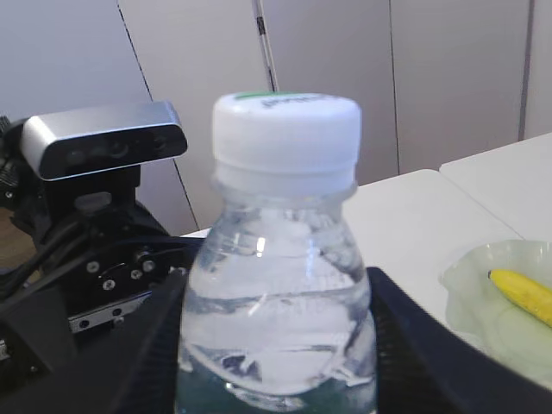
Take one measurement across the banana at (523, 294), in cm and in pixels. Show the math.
Physical span: about 3.7 cm
Edge pixels: (517, 305), (533, 280)
Span in pixels = sqrt((533 - 517)^2 + (305 - 280)^2) = 30 px
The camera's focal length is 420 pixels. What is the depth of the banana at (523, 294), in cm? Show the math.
Depth = focal length * physical span / span in pixels = 420 * 3.7 / 30 = 51.8 cm
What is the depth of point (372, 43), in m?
1.367
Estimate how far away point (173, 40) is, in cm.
126.9
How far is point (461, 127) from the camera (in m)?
1.470
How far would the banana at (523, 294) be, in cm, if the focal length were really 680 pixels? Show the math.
Depth = focal length * physical span / span in pixels = 680 * 3.7 / 30 = 83.9 cm
